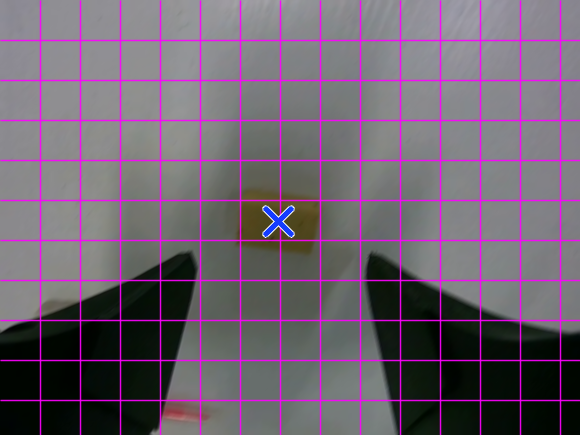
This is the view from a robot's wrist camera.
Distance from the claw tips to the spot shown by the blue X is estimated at 18 mm.
